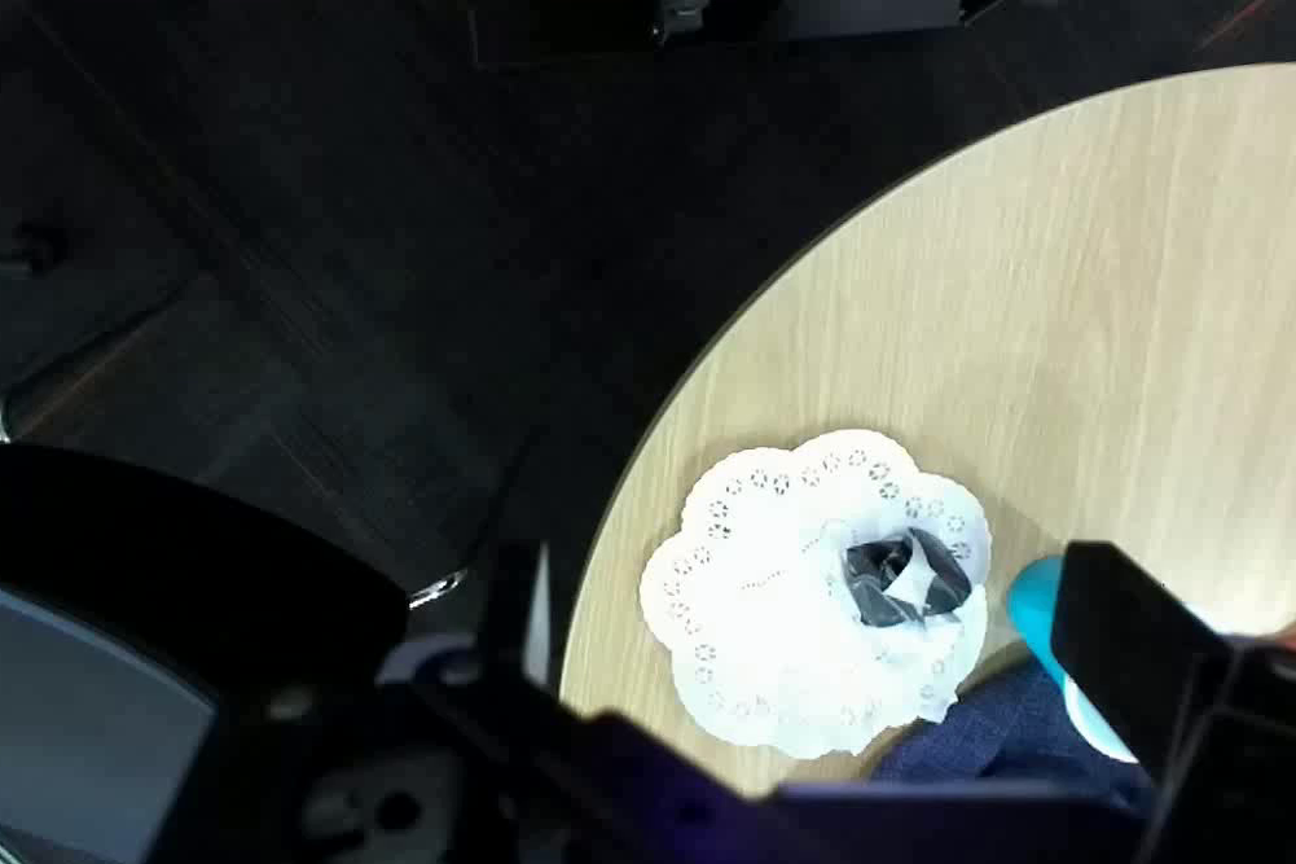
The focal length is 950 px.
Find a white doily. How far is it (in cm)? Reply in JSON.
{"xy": [799, 682], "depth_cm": 64.0}
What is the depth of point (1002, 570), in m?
0.636
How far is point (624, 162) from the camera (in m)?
1.318
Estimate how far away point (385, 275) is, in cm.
133.2
